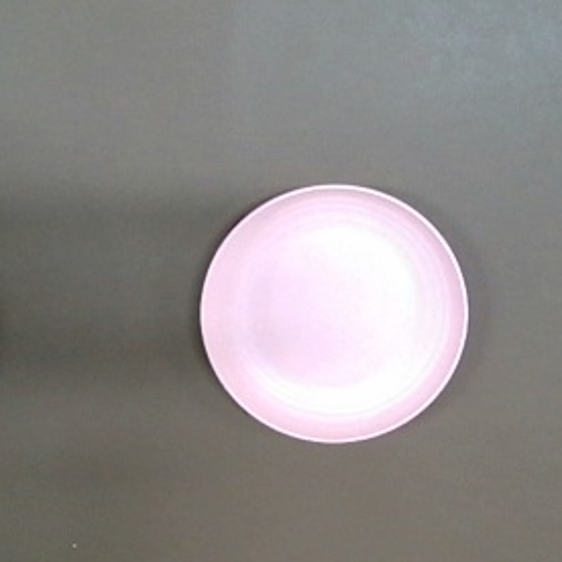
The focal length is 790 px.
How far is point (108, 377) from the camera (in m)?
0.611
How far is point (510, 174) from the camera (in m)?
0.574
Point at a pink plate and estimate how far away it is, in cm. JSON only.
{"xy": [332, 304], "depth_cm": 58.7}
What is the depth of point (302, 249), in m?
0.576
